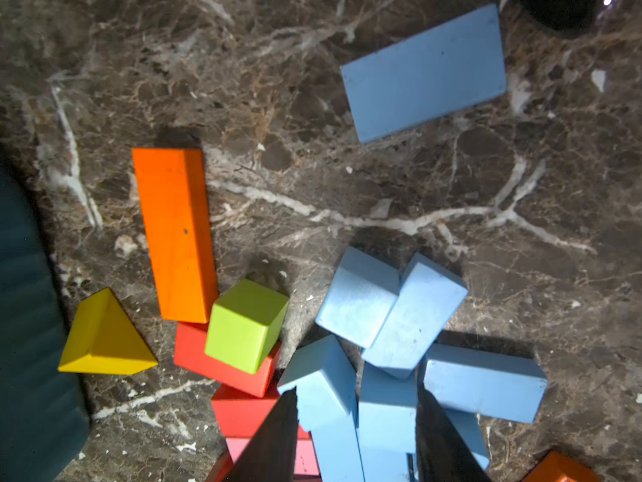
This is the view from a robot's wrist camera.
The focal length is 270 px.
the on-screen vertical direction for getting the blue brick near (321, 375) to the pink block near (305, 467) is down
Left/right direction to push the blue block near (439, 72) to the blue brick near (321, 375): left.
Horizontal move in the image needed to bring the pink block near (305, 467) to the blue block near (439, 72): right.
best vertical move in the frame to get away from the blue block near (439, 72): down
